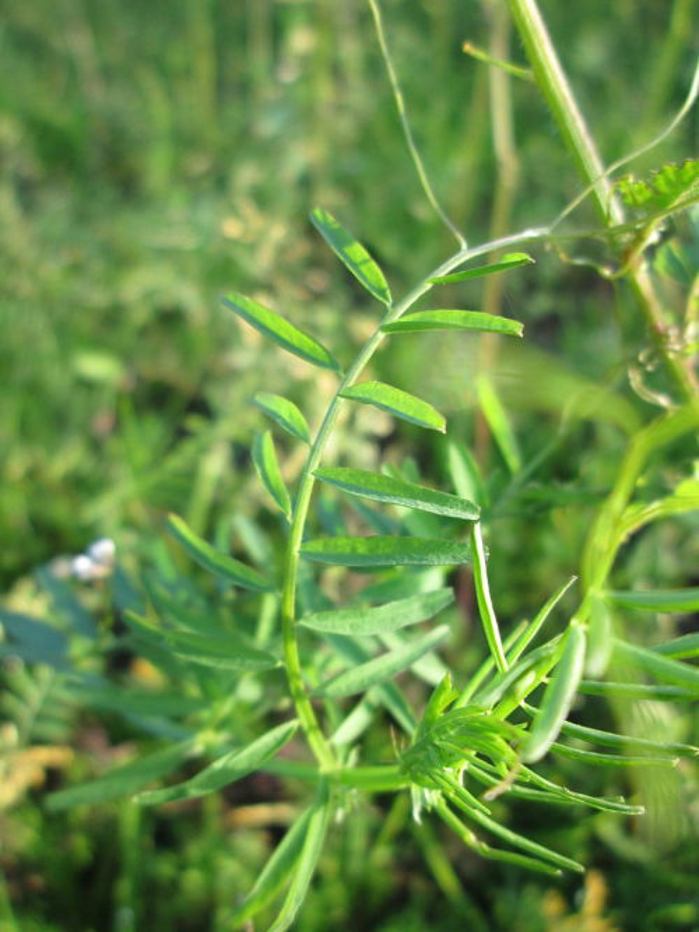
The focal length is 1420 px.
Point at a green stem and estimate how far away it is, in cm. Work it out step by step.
Pixel: (311, 481)
Endpoints: (306, 737), (462, 250)
Apparent size = √((462 − 306)² + (737 − 250)²) = 511 px
Actual size ≈ 5.8 cm
Distance from the camera = focal length × actual size / apparent size = 1420 × 5.8 / 511 = 16.1 cm
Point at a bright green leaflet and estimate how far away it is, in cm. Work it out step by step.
Pixel: (386, 551)
Endpoints: (301, 549), (470, 552)
Apparent size = √((470 − 301)² + (552 − 549)²) = 169 px
Actual size ≈ 1.9 cm
Distance from the camera = focal length × actual size / apparent size = 1420 × 1.9 / 169 = 16.0 cm
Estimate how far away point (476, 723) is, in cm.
14.4
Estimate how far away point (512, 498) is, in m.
0.190
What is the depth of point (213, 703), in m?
0.193
